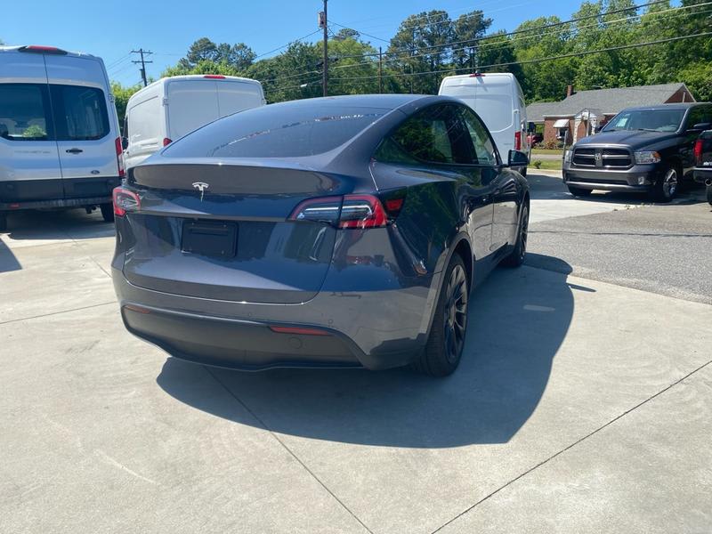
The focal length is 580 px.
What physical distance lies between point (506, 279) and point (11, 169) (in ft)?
23.7

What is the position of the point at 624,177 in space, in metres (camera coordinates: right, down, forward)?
(5.21, -1.74, 11.25)

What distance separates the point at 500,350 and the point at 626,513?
1.66 meters

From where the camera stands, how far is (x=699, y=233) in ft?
25.6

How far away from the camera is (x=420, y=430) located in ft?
9.52

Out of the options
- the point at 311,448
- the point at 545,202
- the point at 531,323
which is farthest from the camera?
the point at 545,202

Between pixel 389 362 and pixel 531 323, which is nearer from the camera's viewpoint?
pixel 389 362

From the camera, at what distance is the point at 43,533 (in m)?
2.19

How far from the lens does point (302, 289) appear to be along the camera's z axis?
266 centimetres

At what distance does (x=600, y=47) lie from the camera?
227 ft

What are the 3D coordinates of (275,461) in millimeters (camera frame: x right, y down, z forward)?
(-368, 887, 2646)

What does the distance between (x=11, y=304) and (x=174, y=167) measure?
3044 millimetres

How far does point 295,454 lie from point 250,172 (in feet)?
4.41

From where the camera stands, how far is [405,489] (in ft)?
8.00

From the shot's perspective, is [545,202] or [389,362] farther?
[545,202]

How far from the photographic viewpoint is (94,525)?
2229mm

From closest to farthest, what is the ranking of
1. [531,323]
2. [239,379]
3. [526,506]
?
[526,506]
[239,379]
[531,323]

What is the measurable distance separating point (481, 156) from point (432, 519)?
3.07 m

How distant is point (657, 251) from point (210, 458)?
584cm

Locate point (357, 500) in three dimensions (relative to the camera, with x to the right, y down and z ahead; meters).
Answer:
(0.01, 0.96, 2.37)

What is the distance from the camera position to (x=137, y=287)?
307cm

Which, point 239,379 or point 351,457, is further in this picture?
point 239,379

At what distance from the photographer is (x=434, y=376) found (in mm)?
3430
